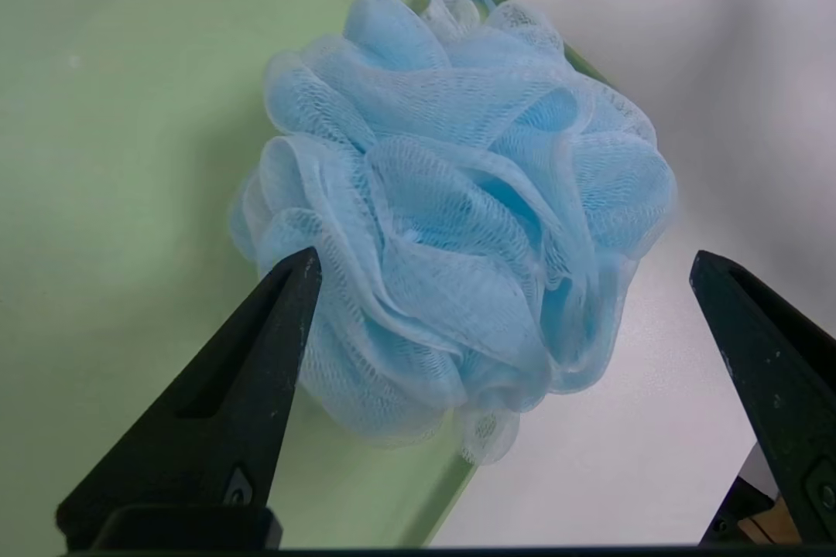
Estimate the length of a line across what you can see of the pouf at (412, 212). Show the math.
Actual span ~ 10.8 cm
Edges: (252, 172), (635, 270)
Apparent span = sqrt((635 - 252)**2 + (270 - 172)**2) = 395 px
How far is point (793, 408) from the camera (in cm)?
8.4
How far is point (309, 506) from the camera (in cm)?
21.2
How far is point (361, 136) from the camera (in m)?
0.127
